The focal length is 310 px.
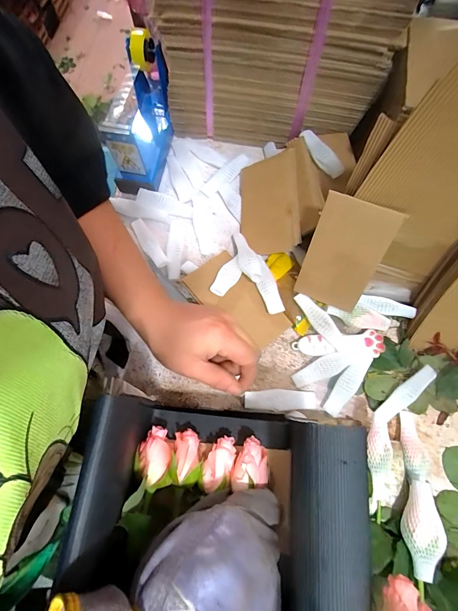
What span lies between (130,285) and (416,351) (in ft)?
1.224

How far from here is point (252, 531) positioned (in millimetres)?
219

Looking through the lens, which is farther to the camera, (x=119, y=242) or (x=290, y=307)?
(x=290, y=307)

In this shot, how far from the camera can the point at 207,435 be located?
314 millimetres

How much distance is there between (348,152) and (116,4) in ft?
8.532

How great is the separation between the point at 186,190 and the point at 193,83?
14.6 cm

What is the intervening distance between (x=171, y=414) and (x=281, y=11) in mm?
453

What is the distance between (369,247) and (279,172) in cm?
19.0

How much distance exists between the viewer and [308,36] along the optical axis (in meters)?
0.357

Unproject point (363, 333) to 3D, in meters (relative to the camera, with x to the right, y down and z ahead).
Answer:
(0.178, 0.037, 0.417)

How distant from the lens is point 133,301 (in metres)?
0.281

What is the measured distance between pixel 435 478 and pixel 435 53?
52.4 centimetres

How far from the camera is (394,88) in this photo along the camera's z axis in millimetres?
401

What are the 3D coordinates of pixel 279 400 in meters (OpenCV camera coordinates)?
(0.064, 0.119, 0.397)

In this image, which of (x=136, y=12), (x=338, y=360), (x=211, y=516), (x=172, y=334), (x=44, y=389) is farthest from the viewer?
(x=136, y=12)

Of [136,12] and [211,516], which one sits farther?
[136,12]

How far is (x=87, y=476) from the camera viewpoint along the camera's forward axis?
0.207 metres

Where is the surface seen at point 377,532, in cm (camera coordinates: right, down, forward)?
(15.0, 22.9, 32.3)

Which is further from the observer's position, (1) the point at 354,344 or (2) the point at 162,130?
(2) the point at 162,130

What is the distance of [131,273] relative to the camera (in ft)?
0.927

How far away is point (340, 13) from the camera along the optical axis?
0.332m

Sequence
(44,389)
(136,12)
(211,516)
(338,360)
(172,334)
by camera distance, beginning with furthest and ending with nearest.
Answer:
(136,12)
(338,360)
(172,334)
(211,516)
(44,389)

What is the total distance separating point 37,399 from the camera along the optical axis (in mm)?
140
